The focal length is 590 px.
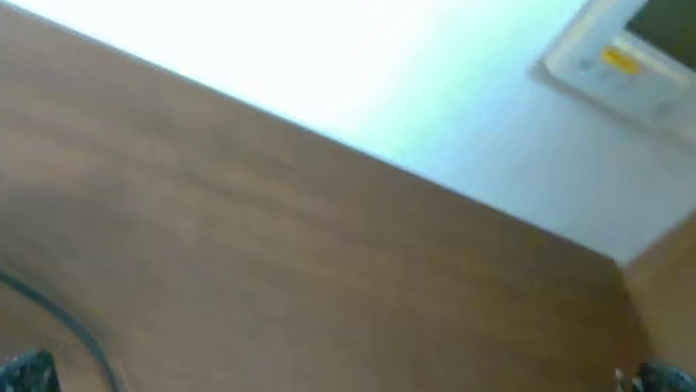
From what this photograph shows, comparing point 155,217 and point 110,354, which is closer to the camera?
point 110,354

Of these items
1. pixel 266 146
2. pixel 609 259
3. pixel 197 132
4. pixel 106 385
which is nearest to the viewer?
pixel 106 385

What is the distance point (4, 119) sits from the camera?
334 millimetres

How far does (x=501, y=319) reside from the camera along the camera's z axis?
44.7 cm

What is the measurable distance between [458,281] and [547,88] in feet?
0.55

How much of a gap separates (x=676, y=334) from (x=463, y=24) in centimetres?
34.6

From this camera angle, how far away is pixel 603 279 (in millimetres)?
568

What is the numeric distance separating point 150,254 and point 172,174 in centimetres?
6.5

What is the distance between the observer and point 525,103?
1.539 ft

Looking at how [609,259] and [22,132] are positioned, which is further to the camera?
[609,259]

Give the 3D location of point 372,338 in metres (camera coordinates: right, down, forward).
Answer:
(0.015, 0.087, 0.370)

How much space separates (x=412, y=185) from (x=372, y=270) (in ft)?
0.39

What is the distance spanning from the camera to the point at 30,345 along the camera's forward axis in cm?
26.3

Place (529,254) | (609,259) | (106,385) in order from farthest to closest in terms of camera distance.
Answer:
(609,259) > (529,254) > (106,385)

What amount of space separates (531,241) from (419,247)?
5.68 inches

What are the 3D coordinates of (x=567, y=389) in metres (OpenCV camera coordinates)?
(0.159, 0.140, 0.434)

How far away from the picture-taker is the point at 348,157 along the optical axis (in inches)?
19.04

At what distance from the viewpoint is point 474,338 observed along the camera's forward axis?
417 mm

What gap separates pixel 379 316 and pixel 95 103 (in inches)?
9.01

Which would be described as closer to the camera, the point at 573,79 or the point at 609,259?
the point at 573,79

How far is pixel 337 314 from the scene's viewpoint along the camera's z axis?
368mm

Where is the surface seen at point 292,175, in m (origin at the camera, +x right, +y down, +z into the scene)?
(-0.040, -0.015, 0.431)

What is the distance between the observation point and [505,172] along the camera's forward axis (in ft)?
1.71
